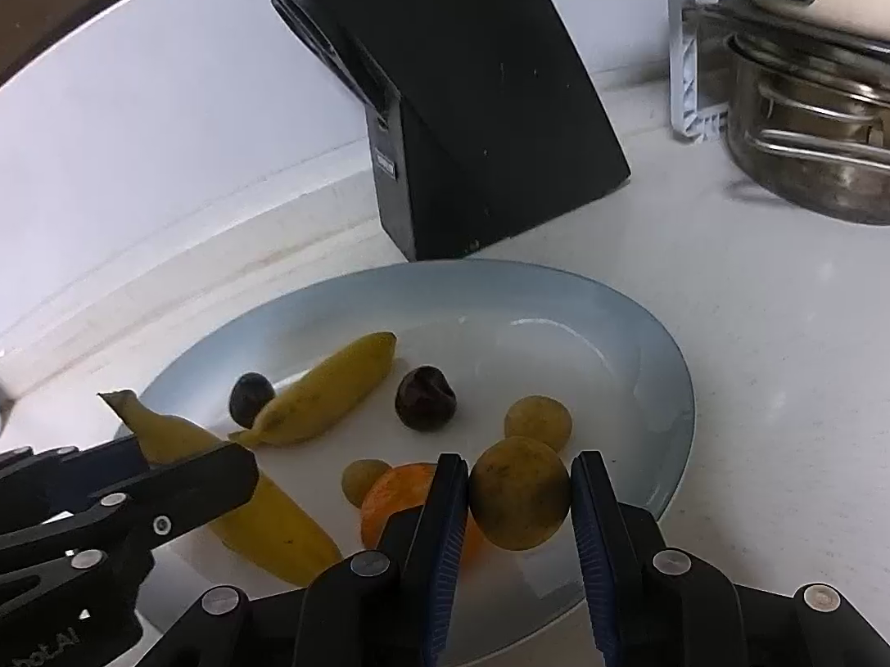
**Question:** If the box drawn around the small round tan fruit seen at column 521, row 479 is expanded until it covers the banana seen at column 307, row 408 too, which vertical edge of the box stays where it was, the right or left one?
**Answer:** right

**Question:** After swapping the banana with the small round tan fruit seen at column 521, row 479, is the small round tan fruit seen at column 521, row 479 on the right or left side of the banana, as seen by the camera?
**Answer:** left

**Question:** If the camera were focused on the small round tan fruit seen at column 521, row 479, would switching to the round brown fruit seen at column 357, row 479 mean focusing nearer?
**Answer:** no

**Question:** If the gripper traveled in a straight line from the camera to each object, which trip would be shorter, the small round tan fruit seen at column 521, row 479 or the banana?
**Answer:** the small round tan fruit

